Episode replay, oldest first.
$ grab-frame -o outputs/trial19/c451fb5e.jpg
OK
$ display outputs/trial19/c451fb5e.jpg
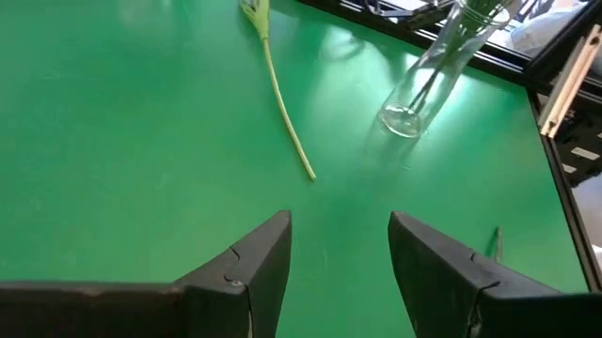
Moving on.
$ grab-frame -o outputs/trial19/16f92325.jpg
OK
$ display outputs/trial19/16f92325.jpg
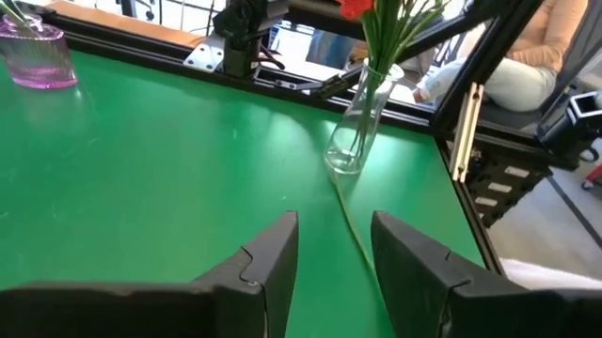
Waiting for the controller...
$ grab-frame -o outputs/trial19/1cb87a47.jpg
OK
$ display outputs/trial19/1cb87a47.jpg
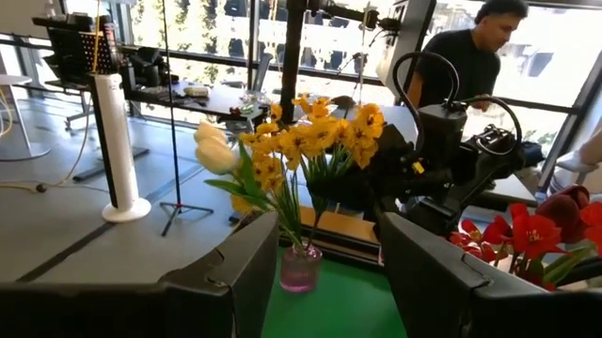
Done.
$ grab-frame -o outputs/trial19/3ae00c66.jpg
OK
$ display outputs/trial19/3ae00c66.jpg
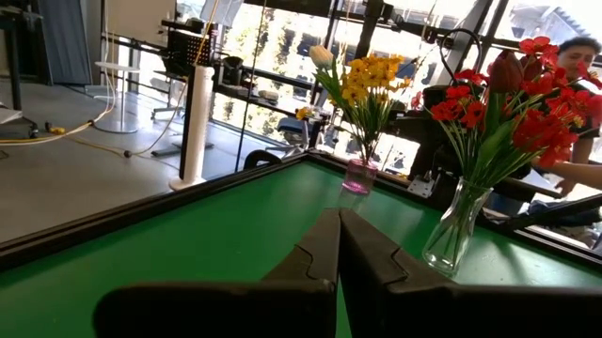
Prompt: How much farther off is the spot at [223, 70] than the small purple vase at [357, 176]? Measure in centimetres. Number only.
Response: 173.3

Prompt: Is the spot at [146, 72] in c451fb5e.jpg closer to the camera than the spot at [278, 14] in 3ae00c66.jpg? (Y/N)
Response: Y

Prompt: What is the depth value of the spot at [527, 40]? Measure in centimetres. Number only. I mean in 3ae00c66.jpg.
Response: 35.3

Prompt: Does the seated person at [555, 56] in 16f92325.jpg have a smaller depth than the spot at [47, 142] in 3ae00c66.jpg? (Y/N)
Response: Y

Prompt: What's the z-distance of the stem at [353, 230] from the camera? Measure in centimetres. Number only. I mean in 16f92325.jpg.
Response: 34.2

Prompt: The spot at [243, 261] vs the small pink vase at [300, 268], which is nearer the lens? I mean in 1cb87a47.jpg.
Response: spot at [243, 261]

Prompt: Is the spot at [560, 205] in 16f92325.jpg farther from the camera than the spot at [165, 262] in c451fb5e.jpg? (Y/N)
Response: Y

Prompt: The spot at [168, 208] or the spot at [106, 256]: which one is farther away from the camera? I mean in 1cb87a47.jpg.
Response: spot at [168, 208]

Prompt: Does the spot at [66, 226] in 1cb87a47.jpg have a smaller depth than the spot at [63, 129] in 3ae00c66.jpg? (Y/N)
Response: Y

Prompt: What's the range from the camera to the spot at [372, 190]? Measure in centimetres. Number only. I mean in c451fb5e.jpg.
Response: 29.6

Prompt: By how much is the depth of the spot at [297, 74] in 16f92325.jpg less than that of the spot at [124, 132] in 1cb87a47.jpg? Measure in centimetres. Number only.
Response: 123.3

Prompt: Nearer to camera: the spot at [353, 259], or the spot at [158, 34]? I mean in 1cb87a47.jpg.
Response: spot at [353, 259]

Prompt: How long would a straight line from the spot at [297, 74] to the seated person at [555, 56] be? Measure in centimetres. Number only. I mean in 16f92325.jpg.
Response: 136.3

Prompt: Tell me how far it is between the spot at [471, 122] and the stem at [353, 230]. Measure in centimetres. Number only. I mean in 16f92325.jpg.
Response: 27.6

